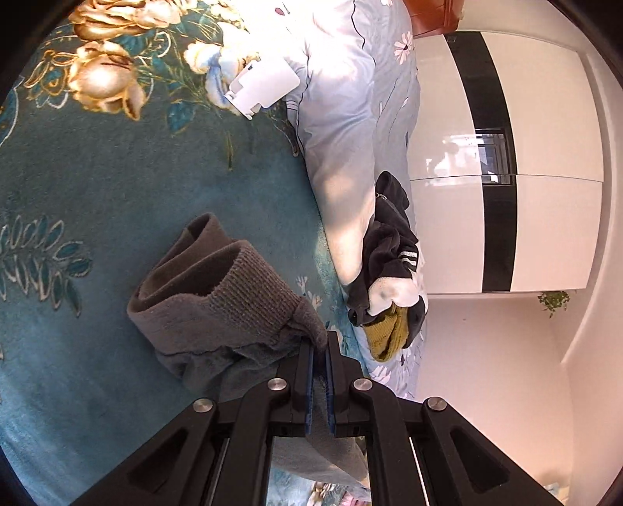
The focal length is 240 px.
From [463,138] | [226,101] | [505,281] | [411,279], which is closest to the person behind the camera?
[226,101]

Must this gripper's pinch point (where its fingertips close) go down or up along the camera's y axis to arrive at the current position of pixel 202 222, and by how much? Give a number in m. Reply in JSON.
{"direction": "up", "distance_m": 0.083}

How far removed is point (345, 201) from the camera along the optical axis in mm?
400

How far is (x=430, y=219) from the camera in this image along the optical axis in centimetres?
165.0

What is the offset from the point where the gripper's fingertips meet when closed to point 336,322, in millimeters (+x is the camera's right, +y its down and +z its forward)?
(44, 70, 358)

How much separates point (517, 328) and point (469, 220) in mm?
2143

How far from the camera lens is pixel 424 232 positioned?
1.737 metres

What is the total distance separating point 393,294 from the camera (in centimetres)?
42.5

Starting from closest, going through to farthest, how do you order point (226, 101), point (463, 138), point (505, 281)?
1. point (226, 101)
2. point (463, 138)
3. point (505, 281)

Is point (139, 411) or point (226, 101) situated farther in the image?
point (226, 101)

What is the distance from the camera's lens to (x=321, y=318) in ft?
1.451

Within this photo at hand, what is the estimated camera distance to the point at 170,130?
0.603 ft

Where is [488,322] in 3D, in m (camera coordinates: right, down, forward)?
(2.447, 0.699, 2.687)

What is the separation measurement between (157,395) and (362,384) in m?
0.205

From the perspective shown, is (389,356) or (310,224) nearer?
(310,224)

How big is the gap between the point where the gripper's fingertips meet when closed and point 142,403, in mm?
181

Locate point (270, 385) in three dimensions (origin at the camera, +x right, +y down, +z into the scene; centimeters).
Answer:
(-1.5, 3.8, 7.4)

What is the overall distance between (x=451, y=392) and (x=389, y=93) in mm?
2790

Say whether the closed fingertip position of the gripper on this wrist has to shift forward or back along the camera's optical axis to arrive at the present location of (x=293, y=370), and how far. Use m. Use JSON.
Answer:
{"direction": "back", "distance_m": 0.045}

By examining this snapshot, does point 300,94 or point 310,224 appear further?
point 310,224

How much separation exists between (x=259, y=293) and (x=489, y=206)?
188.5 centimetres

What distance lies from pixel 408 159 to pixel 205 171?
1.609 m

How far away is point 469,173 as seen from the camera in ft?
4.311

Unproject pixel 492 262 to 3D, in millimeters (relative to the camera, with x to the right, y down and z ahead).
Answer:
(1465, -87, 1576)

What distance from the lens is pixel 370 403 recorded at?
6.6 centimetres

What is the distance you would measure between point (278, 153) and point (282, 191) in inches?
2.50

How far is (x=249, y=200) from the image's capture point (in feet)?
0.958
